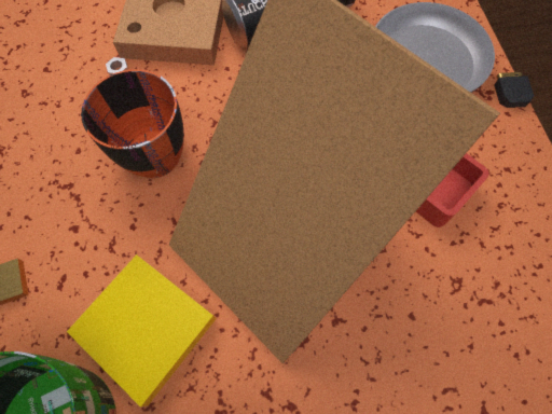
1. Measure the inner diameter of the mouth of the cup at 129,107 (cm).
7.0 cm
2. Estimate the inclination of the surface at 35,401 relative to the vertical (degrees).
90°
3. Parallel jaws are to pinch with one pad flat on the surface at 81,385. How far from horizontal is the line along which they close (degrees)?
2°
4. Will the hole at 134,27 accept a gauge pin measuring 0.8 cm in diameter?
Yes
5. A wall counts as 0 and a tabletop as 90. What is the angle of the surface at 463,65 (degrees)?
90°
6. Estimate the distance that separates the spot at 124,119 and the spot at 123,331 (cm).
18.4 cm
